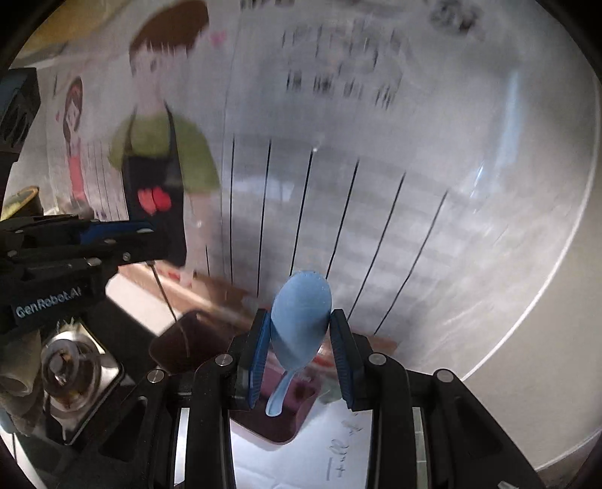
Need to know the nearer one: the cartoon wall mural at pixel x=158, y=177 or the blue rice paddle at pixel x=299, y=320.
The blue rice paddle

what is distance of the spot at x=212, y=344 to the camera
Approx. 25.7cm

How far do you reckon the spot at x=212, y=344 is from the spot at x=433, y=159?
Approx. 30.5cm

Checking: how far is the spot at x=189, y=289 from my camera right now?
Approx. 35.7cm

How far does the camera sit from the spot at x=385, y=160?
Approx. 17.1cm

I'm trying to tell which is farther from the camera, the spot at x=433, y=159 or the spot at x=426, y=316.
The spot at x=426, y=316

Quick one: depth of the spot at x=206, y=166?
Approx. 23.0cm

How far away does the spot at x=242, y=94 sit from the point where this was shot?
Approx. 17.6cm

